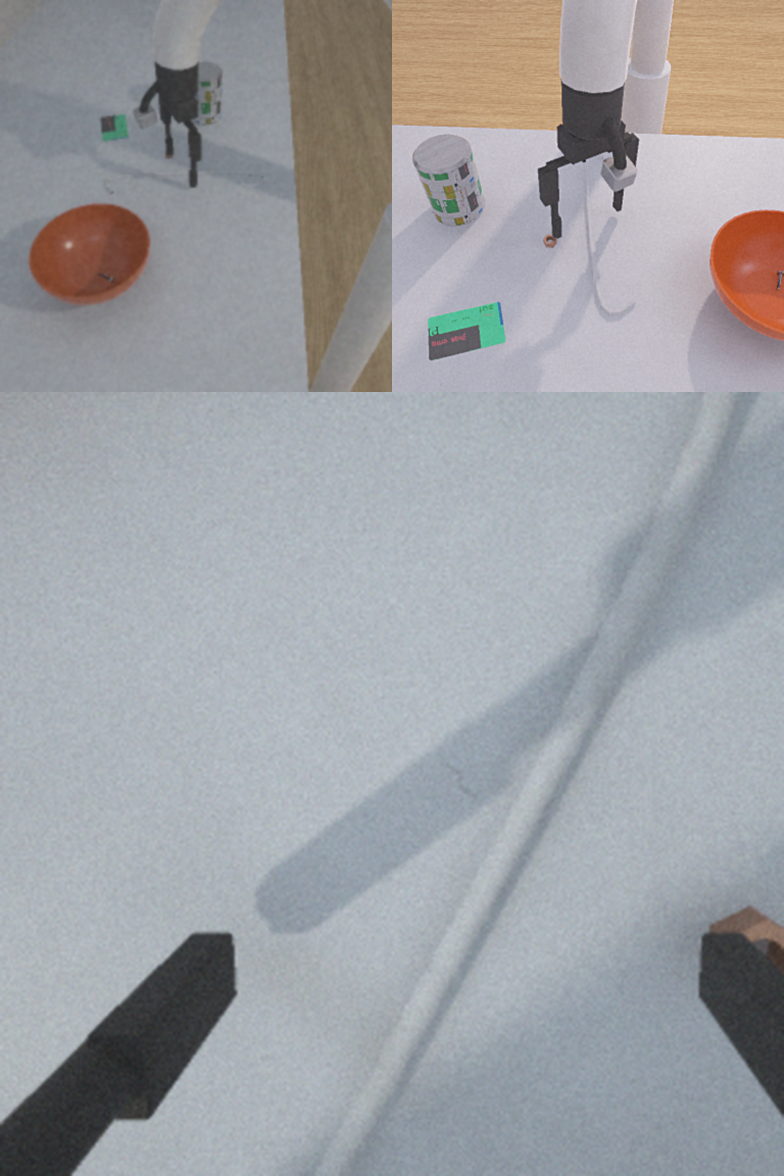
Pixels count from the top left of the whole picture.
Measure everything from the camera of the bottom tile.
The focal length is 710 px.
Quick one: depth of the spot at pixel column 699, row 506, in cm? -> 12.8 cm
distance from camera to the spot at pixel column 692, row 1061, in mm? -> 146 mm
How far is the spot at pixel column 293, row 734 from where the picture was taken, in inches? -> 5.5 in
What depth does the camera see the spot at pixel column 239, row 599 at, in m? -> 0.137 m
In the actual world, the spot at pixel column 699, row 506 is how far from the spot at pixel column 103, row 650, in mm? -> 115 mm
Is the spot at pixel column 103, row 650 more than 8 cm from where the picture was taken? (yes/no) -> yes
